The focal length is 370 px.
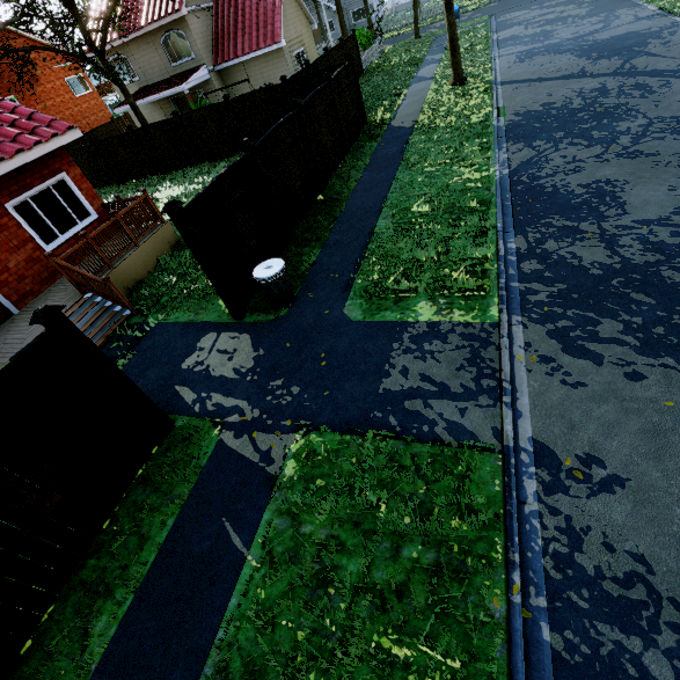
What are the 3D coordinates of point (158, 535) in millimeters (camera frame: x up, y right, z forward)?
(-2539, -2363, 4876)

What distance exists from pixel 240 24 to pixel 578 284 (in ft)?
90.7

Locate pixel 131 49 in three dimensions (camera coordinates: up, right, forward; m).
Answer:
(19.22, -13.77, 24.01)

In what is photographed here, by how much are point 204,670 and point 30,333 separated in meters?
8.05

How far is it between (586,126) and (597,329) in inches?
316

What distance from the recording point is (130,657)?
397 centimetres

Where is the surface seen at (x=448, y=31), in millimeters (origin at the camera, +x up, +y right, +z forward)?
(13114, 4633, 15459)

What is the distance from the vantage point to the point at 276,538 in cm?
444

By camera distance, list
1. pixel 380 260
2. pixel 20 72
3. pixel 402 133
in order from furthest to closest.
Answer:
pixel 20 72, pixel 402 133, pixel 380 260

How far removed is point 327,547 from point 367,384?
230 centimetres

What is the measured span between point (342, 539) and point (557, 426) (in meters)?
2.89

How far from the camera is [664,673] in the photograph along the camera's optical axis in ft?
9.66

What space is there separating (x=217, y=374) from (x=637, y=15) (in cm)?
2440

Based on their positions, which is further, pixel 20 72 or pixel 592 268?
pixel 20 72

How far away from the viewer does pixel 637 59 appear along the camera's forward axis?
12.6 meters

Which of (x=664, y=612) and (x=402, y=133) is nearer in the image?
(x=664, y=612)

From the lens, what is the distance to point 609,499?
12.6 ft

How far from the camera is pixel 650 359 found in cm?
478

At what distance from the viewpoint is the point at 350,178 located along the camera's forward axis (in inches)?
471

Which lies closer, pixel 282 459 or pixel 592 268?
pixel 282 459

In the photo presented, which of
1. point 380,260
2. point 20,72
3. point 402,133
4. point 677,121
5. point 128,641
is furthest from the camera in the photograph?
point 20,72

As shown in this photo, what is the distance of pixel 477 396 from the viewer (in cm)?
511

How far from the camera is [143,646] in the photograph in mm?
4005
